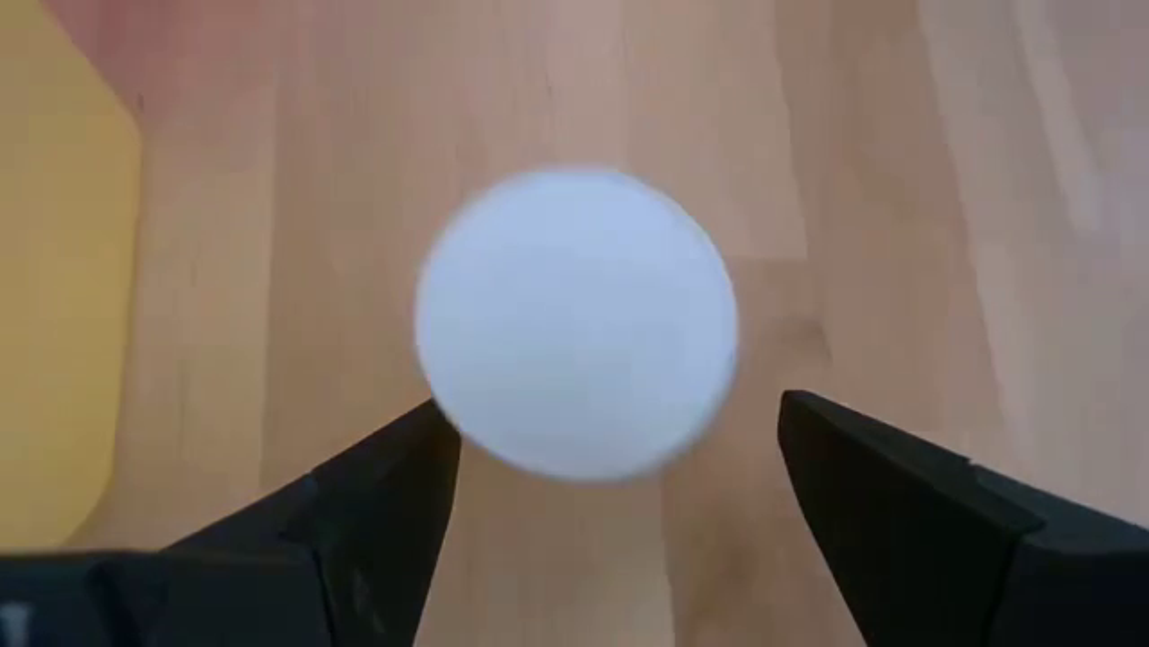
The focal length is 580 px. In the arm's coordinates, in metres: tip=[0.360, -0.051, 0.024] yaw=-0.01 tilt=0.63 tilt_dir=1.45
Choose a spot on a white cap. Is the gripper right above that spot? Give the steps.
White cap: pixel (575, 324)
Spot straight below the gripper: (627, 419)
Error right in the image ~ -0.012 m
Error up in the image ~ 0.010 m
Image right, in the arm's axes = (cos(yaw), sin(yaw)) = (cos(-0.01), sin(-0.01)) = (1.000, -0.010)
Image up, in the arm's axes = (-sin(yaw), cos(yaw)) = (0.010, 1.000)
Move = error right * image right + error up * image up = -0.012 * (1.000, -0.010) + 0.010 * (0.010, 1.000) = (-0.012, 0.010) m
Target = tip + move = (0.360, -0.051) + (-0.012, 0.010) = (0.348, -0.041) m
Length of the move = sqrt((-0.012)**2 + 0.010**2) = 0.016 m
Lined up (within 0.02 m)? 0.016 < 0.02, so yes
